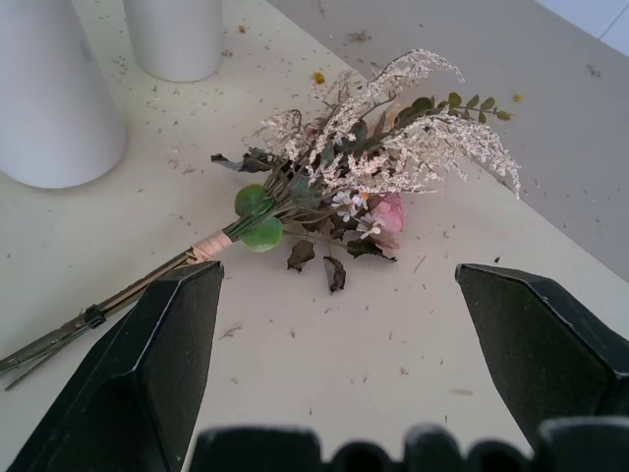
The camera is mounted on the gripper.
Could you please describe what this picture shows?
A bunch of dried or artificial flowers lies on a pale surface scattered with small bits of debris, with two white rounded objects behind it and dark gripper fingers in the foreground.

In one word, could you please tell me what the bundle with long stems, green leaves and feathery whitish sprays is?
Bouquet

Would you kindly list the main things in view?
Flower bunch, two white rounded objects, pale surface, scattered debris, black gripper fingers

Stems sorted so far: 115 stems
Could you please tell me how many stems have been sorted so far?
115 stems

Which is the closer of the two, the bushy bouquet seen at column 354, row 177 or the point at column 184, row 292?
The point at column 184, row 292.

